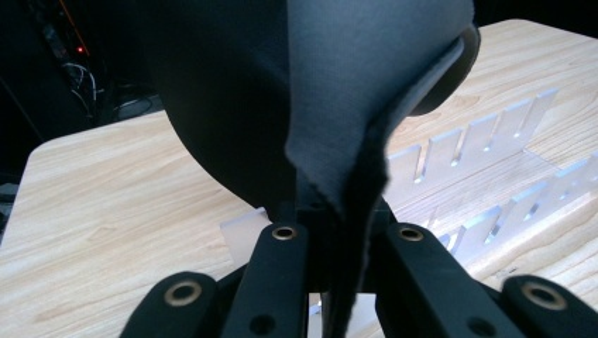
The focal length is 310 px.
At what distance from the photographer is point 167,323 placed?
1.97 inches

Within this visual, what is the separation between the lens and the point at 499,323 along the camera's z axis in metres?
0.048

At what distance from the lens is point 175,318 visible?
5.1cm

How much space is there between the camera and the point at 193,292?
0.058 metres

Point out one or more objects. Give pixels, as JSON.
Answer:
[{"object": "fabric", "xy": [303, 90]}]

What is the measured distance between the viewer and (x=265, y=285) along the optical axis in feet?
0.189

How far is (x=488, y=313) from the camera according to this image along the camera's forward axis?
5.0 cm

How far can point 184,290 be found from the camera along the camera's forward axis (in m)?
0.059
